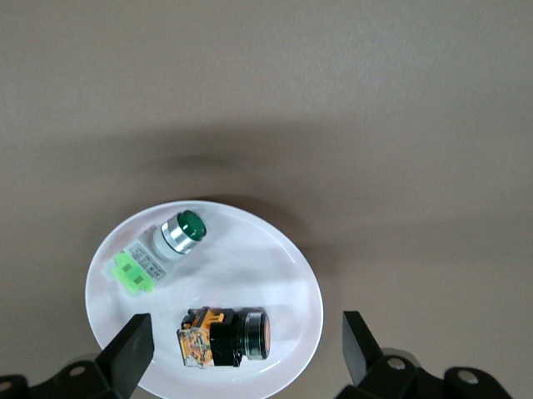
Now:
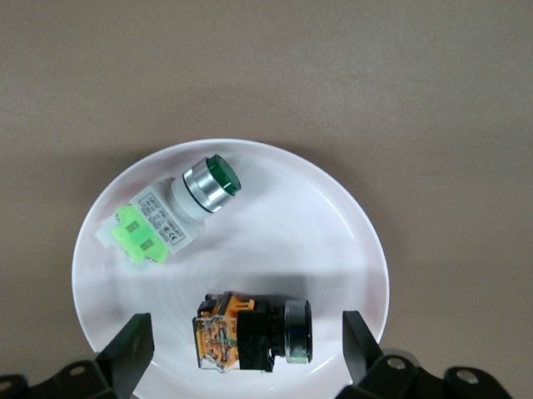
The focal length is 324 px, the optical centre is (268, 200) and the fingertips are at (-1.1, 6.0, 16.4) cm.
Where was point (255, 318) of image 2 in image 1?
[223, 328]
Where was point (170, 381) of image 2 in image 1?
[166, 375]
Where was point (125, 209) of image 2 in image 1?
[120, 256]
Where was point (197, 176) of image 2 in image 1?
[171, 229]
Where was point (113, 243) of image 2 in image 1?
[114, 278]
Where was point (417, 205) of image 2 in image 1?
[343, 237]
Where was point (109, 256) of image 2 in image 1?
[112, 286]
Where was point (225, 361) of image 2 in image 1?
[203, 360]
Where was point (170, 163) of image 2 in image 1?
[153, 215]
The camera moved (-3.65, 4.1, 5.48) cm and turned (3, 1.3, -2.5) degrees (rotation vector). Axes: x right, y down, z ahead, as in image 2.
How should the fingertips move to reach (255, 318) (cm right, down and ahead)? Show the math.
Match in image 1: (223, 328)
Lens distortion: small
With the camera's turn undone = (223, 328) rotated by (-3, -1.3, 2.5) degrees = (208, 346)
Parallax in x = 208 − 255 = -47 px
Pixels from centre = 208 − 268 = -60 px
Depth = (focal length × move right − pixels from centre × move ahead) / parallax = (324 × (-3.65) − (-60) × 5.48) / (-47) = (-1182.6 − (-328.8)) / (-47) = -853.8 / (-47) = 18.2 cm
Right of the camera = (x − centre x) × depth / focal length = (255 − 268) × 18.2 / 324 = -0.7 cm
Down from the camera = (y − centre y) × depth / focal length = (318 − 200) × 18.2 / 324 = 6.6 cm
From the fingertips = (right, down, depth) − fingertips = (-0.7, 6.6, 18.2) − (-1.1, 6.0, 16.4) = (0.4, 0.6, 1.8) cm
Would closing now pinch that exact spot? no
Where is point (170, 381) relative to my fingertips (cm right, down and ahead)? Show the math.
Match in image 1: (166, 375)
Lens distortion: small
With the camera's turn undone = (166, 375) rotated by (-3, -1.3, 2.5) degrees = (146, 394)
Parallax in x = 146 − 170 = -24 px
Pixels from centre = 146 − 268 = -122 px
Depth = (focal length × move right − pixels from centre × move ahead) / parallax = (324 × (-3.65) − (-122) × 5.48) / (-24) = (-1182.6 − (-668.56)) / (-24) = -514.04 / (-24) = 21.4 cm
Right of the camera ≈ -6.5 cm
Down from the camera ≈ 12.2 cm
From the fingertips = (right, down, depth) − fingertips = (-6.5, 12.2, 21.4) − (-1.1, 6.0, 16.4) = (-5.4, 6.2, 5.0) cm
Would closing now pinch that exact spot? no
